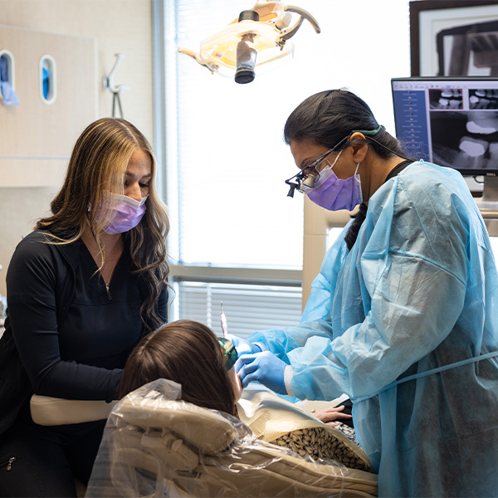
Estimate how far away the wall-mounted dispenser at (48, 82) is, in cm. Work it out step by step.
Opposite edges: (47, 55), (48, 103)
True span ~ 21.7 cm
Span in pixels = sqrt((48 - 47)**2 + (103 - 55)**2) = 48 px
Focal length ~ 550 px
Distance from the camera = focal length * true span / span in pixels = 550 * 21.7 / 48 = 248.6 cm
